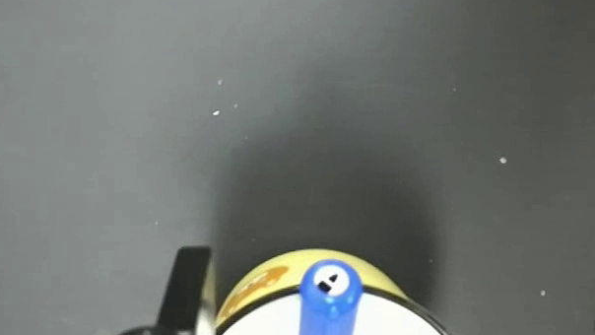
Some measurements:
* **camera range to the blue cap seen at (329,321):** 20.2 cm
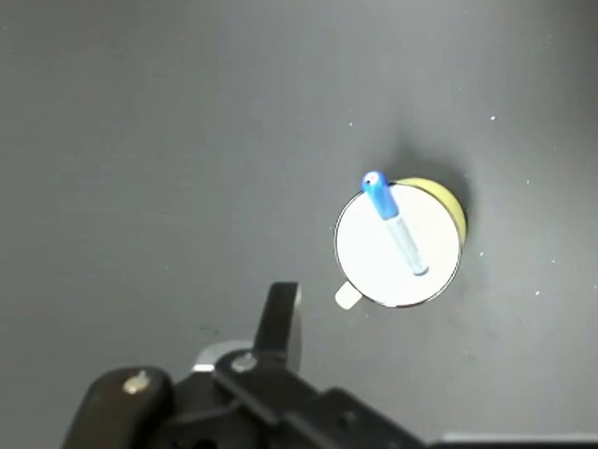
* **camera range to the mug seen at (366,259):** 45.8 cm
